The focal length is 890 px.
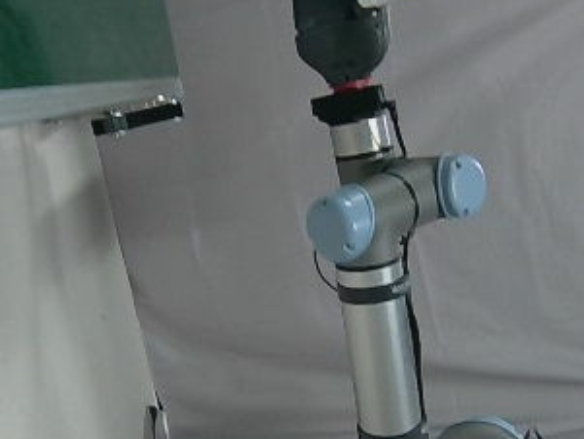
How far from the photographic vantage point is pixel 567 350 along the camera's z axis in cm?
138.6

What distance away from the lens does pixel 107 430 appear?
43.66 inches

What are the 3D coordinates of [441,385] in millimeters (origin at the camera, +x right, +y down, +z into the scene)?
(228, 254, 1351)

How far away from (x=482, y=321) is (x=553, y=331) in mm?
113

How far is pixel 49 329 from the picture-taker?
1024 millimetres

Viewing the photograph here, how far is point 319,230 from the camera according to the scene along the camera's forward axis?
2.975 ft

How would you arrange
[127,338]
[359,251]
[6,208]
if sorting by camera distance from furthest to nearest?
1. [127,338]
2. [6,208]
3. [359,251]

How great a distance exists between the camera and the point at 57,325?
104.8 centimetres

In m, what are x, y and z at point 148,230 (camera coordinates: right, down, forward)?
(-0.223, 0.017, 1.397)

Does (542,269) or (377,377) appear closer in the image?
(377,377)

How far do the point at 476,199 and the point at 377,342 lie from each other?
7.36 inches

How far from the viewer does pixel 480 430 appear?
99.5 cm

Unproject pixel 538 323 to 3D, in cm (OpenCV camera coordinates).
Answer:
(38.7, 16.3, 139.4)

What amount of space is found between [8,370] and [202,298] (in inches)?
20.39

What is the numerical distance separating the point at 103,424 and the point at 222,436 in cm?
27.1

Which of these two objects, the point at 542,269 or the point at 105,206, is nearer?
the point at 105,206

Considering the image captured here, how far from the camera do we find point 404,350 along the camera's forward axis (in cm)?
93.6

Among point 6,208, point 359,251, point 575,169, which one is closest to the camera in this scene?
point 359,251

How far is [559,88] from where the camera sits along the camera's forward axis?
4.576 ft

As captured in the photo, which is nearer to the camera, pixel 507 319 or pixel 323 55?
pixel 323 55

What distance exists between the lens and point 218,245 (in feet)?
4.581

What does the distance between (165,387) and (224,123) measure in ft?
1.356

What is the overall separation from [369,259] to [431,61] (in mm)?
525
